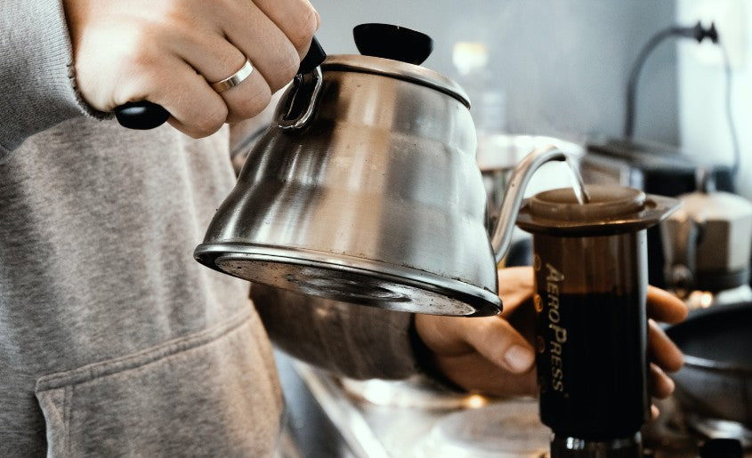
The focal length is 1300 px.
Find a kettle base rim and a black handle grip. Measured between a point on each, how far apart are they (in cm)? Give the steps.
Kettle base rim: pixel (349, 280), depth ≈ 62.3 cm
Black handle grip: pixel (161, 115), depth ≈ 60.5 cm
Difference in the image plane ≈ 11.7 cm
Depth difference = 62.3 − 60.5 = 1.8 cm
Straight-line distance = √(difference in the image plane² + depth difference²) = √(11.7² + 1.8²) = 11.8 cm
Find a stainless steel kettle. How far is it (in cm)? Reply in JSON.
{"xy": [370, 189], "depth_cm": 60.8}
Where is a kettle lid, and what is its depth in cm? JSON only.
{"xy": [394, 57], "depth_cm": 64.9}
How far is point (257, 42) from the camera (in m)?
0.604
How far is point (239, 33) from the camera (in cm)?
60.2
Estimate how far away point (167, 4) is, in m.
0.598
